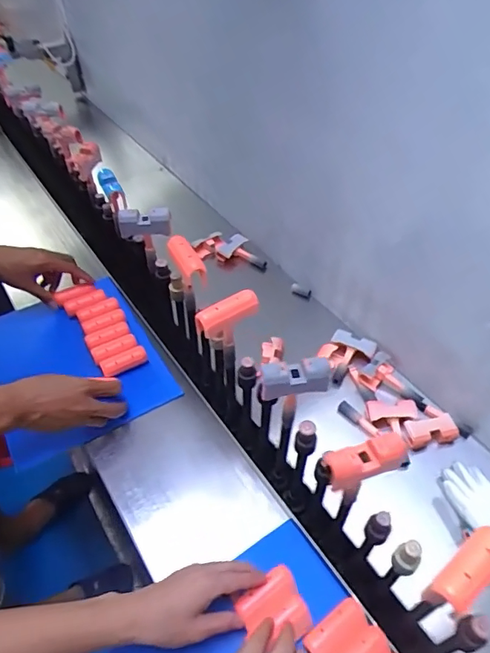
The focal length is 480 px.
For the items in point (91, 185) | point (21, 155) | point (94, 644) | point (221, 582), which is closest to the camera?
point (94, 644)

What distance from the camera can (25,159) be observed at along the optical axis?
128.8 centimetres

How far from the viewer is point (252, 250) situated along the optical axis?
102.8cm

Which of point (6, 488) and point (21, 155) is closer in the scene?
point (21, 155)

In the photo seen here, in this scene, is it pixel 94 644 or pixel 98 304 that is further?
pixel 98 304

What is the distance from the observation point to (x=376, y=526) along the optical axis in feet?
1.553

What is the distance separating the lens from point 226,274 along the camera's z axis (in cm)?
104.5

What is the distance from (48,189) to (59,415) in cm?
81.7

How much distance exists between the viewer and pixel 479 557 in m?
0.371

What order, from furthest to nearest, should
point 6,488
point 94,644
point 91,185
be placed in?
point 6,488 > point 91,185 > point 94,644

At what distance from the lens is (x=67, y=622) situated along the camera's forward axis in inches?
18.41

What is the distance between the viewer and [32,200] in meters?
1.150

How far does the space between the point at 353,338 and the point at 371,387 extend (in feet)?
0.319

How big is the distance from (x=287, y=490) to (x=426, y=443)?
0.233 metres

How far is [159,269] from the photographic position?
71.7 cm

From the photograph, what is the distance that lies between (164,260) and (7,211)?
0.728 meters

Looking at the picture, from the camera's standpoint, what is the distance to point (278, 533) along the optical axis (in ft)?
2.089

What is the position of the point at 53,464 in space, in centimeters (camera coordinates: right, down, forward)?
(-63.3, 45.8, 157.6)

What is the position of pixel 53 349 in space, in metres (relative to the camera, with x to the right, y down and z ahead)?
(-0.357, 0.044, 0.890)

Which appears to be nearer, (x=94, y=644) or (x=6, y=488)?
(x=94, y=644)

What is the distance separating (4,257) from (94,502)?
3.197ft

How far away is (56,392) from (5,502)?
1158 mm

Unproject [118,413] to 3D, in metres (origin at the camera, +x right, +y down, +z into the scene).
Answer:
(-0.186, 0.128, 0.699)
